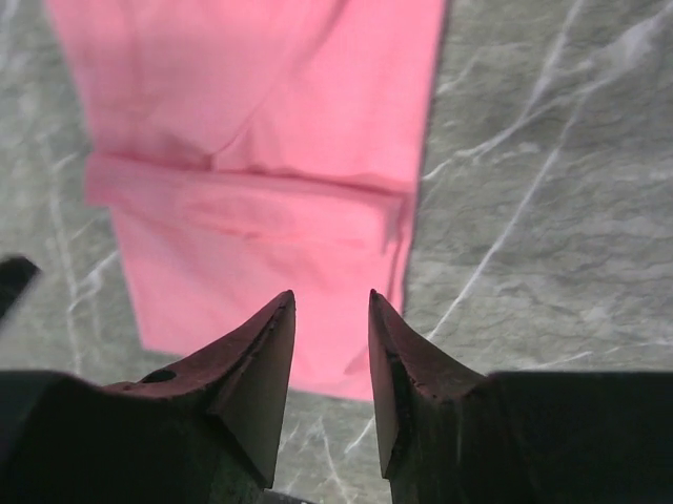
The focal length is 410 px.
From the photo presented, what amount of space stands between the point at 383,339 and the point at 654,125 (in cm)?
16.8

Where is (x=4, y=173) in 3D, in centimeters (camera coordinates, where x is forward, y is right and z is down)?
(30.6, -25.5, -5.7)

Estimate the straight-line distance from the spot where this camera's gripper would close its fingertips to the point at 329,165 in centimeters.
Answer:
10.4

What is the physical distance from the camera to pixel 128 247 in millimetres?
309

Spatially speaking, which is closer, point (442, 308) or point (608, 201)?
point (608, 201)

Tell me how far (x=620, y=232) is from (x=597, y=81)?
7.6cm

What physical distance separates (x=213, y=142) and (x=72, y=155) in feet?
0.377

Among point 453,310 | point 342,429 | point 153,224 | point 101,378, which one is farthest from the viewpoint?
point 101,378

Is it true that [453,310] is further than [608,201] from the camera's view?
Yes

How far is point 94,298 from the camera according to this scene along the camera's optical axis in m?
0.355

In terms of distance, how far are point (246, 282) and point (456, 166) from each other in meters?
0.166

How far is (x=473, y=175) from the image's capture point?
212 mm

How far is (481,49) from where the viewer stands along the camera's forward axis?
18.2 cm

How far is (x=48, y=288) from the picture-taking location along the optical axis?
367 millimetres

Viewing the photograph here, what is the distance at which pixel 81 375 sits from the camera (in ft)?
1.412

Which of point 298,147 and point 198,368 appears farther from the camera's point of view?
point 298,147

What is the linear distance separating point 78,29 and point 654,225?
322mm

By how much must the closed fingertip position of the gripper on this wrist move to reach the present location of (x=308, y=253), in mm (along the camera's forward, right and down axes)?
(116, -18, -16)

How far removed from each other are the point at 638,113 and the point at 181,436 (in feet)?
0.696

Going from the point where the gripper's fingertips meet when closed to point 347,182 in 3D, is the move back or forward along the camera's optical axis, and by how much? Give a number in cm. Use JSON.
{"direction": "forward", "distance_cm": 8.2}

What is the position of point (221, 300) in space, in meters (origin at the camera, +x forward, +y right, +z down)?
(0.311, -0.093, 0.038)

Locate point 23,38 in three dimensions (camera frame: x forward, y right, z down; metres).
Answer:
(0.243, -0.191, -0.126)

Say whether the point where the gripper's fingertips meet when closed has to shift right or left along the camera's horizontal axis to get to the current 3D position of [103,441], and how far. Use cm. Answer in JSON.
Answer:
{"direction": "left", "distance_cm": 1.8}

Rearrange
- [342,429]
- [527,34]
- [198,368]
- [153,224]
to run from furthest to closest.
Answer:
[342,429], [153,224], [527,34], [198,368]

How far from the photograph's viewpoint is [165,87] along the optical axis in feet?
0.766

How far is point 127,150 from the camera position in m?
0.264

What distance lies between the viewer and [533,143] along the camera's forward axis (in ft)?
0.642
